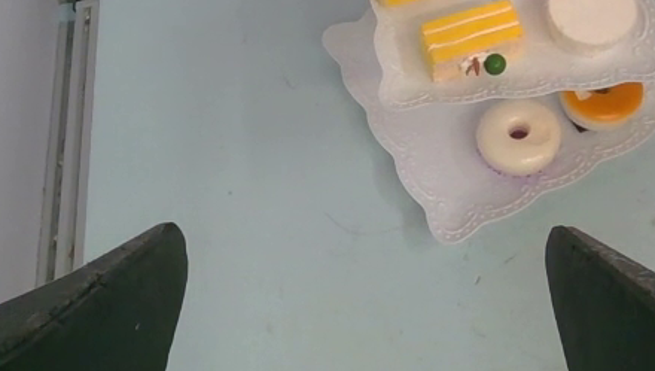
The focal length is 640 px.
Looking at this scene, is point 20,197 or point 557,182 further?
point 20,197

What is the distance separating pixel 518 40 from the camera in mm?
414

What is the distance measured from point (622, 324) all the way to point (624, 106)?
451 mm

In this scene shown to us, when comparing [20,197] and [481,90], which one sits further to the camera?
[20,197]

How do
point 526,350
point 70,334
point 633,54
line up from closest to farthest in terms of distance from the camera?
point 70,334 → point 633,54 → point 526,350

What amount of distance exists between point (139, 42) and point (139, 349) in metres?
0.610

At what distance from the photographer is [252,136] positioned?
608 millimetres

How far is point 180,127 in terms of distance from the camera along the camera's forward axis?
0.630 metres

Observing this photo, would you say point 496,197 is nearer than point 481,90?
No

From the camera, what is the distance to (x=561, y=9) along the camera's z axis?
16.06 inches

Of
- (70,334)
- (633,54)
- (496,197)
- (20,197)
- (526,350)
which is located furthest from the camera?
(20,197)

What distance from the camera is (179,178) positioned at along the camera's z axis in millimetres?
609

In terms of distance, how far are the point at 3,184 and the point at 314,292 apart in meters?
0.332

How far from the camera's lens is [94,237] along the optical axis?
60.7cm

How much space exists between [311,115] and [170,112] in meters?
0.145

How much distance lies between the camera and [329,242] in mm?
552

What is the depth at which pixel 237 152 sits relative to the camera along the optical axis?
1.982 feet

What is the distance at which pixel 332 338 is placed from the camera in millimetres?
521

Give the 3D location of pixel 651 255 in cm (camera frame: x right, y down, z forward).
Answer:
(25.5, 5.5, 48.8)

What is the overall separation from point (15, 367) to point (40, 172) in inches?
26.38

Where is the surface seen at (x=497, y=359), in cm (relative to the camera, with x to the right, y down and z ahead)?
(13.1, 13.3, 48.7)

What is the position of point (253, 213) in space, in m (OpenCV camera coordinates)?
(-0.064, 0.025, 0.578)

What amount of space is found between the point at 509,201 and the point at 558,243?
0.385 metres
